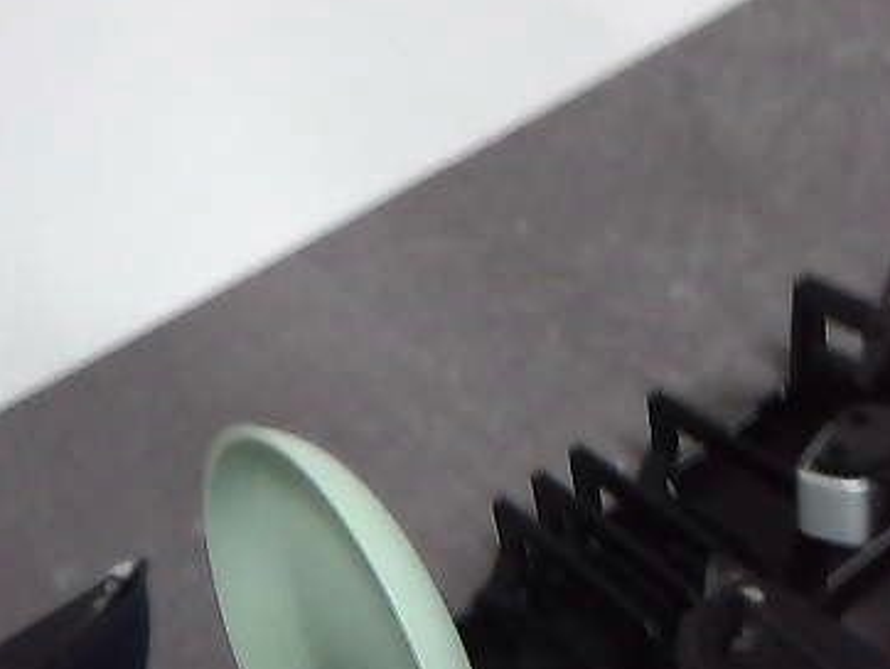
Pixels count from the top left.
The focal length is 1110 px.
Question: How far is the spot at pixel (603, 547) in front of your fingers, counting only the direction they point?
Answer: 13in

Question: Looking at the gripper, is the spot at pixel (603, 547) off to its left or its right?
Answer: right

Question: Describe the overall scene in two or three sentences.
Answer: A tilted, slightly blurry view shows a grey surface with a plain white area beyond its edge. A light green, rounded dish-like object stands out near the bottom, with a dark pointed shape to its left. On the right is a black structure with several prongs and a silvery part.

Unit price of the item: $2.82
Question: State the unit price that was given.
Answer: The unit price given is $2.82.

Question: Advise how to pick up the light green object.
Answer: Grip it gently by the rim.

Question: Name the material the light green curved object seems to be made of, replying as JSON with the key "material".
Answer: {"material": "plastic"}

